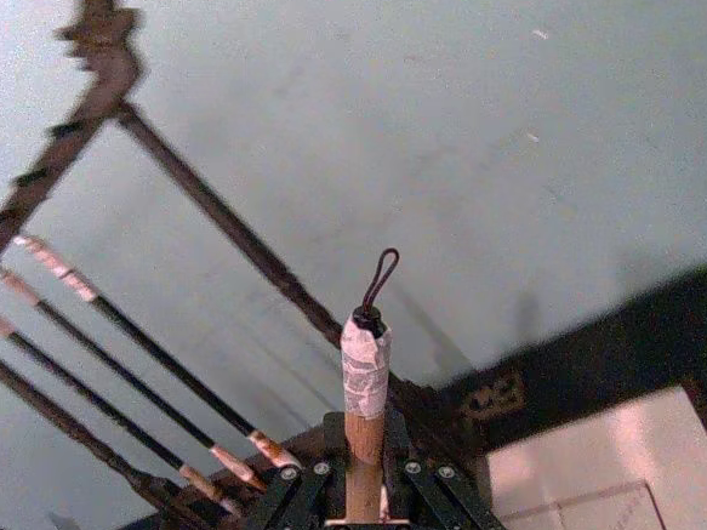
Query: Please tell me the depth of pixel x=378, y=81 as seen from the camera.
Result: 32.2 centimetres
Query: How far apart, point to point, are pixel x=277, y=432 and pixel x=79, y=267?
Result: 27.4 centimetres
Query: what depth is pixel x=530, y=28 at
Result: 29.2 centimetres
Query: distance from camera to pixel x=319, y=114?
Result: 33.9 centimetres
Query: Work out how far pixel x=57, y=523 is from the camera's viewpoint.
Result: 76.4 centimetres
